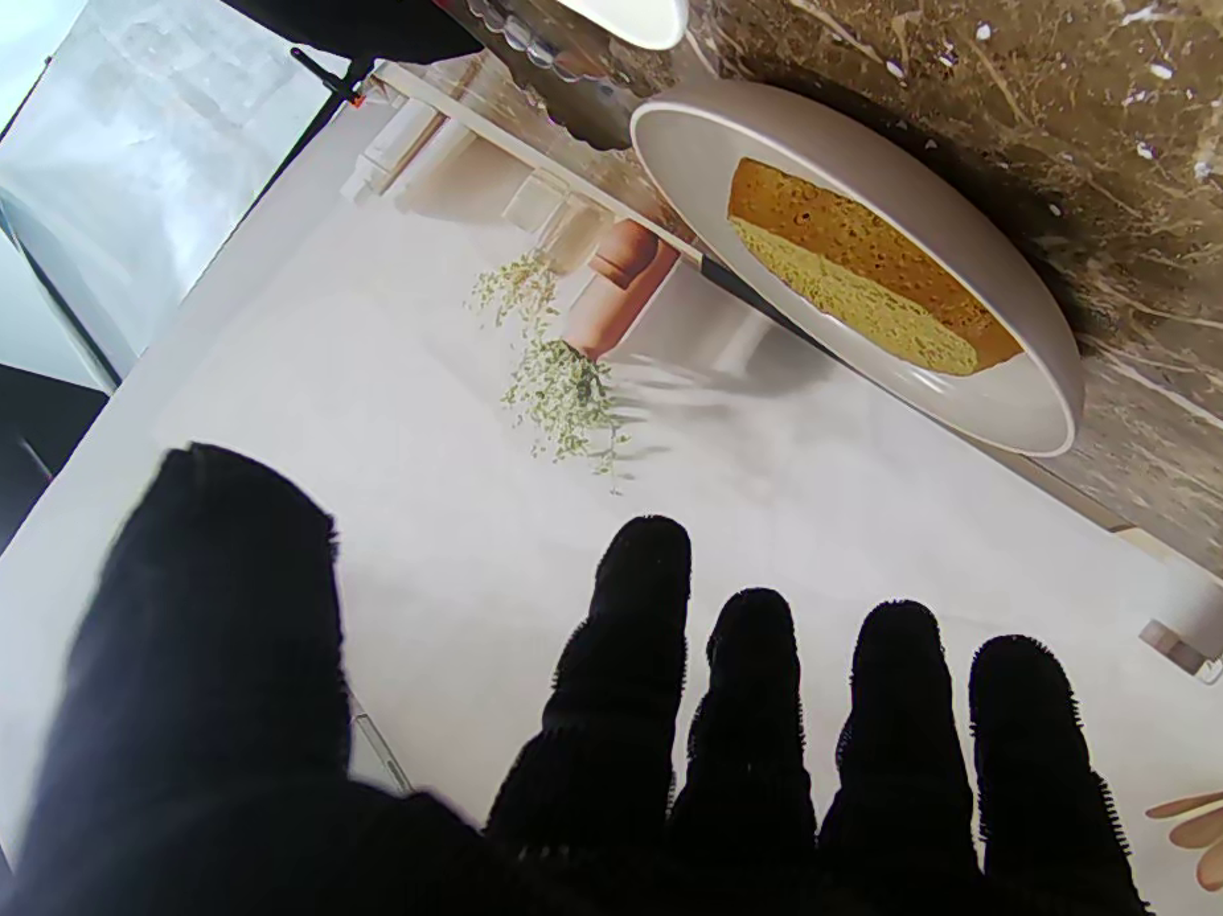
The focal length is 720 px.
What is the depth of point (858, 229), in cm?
32.3
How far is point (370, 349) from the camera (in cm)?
98.8
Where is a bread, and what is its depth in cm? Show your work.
Pixel: (816, 235)
Endpoints: (733, 180), (992, 365)
Span in the image = sqrt((992 - 733)^2 + (365 - 180)^2) = 318 px
True span ≈ 15.1 cm
Depth = focal length * true span / span in the image = 720 * 15.1 / 318 = 34.2 cm
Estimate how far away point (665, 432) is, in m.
0.799
